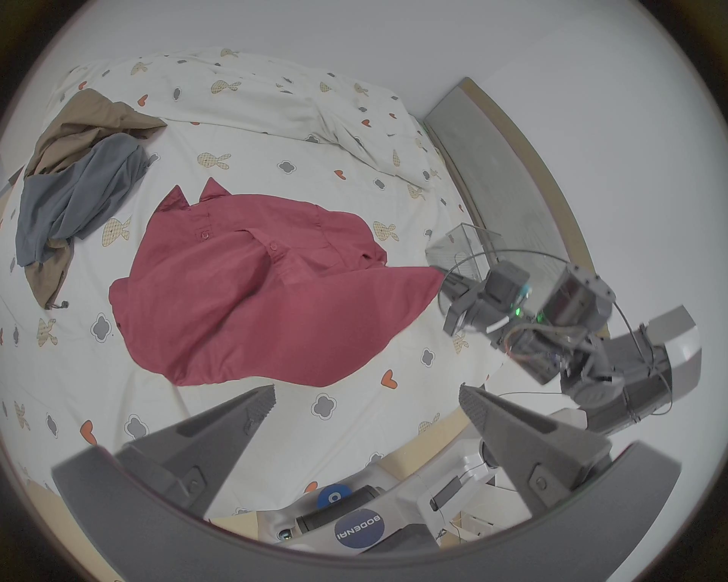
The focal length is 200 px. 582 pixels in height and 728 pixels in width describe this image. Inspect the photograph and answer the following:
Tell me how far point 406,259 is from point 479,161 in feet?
2.527

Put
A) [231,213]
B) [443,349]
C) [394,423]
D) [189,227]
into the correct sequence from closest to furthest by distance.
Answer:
[189,227] → [231,213] → [394,423] → [443,349]

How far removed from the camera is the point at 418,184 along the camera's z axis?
0.645 meters

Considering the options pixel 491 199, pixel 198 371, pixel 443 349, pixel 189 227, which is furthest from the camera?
pixel 491 199

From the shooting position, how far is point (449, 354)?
0.509 m

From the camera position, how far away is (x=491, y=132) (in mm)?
681

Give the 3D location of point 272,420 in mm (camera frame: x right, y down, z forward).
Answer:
(-149, 210, 269)

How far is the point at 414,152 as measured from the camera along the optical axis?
63.1cm

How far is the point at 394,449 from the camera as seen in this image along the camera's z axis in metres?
0.354

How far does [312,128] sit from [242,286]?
49.6 cm

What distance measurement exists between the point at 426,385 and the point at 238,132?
31.95 inches

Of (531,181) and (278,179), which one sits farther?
(531,181)

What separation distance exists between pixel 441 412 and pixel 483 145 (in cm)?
114.9

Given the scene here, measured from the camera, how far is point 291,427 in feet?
0.915

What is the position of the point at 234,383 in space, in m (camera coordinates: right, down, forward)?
(-0.204, 0.145, 0.258)

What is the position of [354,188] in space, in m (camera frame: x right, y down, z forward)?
(-0.026, -0.286, 0.505)

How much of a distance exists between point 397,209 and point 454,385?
539 millimetres

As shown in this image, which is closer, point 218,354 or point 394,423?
point 218,354

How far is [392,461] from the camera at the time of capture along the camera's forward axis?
0.338 metres

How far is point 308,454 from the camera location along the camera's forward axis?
275 mm

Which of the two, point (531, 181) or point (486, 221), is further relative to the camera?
point (486, 221)

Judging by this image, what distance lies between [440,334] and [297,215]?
45.6 cm

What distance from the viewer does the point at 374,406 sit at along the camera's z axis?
1.185ft
